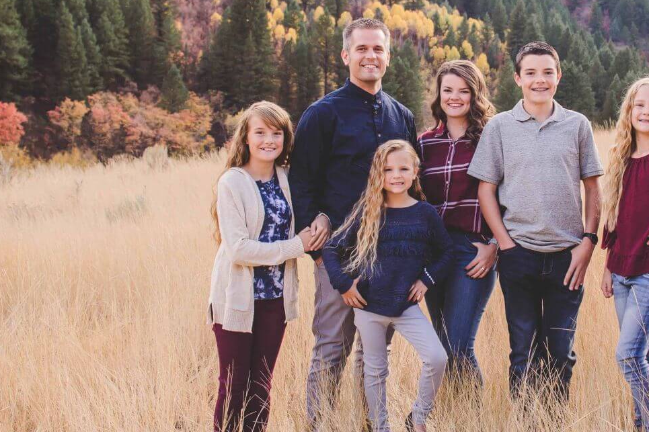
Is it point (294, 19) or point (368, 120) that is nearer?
point (368, 120)

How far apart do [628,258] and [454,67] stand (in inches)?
53.3

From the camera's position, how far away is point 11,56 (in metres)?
37.0

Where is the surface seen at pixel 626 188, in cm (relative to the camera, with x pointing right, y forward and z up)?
(149, 271, 13)

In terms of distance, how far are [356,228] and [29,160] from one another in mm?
33256

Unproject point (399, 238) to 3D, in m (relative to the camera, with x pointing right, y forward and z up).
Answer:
(0.38, 2.90, -0.10)

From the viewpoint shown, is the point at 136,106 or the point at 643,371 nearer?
the point at 643,371

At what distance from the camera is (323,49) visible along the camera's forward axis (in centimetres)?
4257

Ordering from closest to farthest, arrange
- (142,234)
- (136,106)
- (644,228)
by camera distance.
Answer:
(644,228) < (142,234) < (136,106)

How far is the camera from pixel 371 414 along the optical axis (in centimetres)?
308

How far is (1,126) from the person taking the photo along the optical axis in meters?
36.2

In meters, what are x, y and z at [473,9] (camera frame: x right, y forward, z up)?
(16.86, 64.11, 23.55)

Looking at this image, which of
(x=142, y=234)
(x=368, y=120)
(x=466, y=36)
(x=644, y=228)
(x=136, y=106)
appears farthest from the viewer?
(x=466, y=36)

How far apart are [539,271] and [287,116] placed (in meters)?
1.49

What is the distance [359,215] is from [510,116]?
3.04ft

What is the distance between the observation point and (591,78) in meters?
43.1

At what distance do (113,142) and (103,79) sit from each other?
199 inches

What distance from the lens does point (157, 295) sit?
570 cm

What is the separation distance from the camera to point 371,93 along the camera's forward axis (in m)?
3.15

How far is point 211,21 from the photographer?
4707cm

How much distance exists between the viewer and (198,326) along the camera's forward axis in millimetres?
5096

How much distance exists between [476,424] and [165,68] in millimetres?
41429

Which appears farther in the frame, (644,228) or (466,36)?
(466,36)
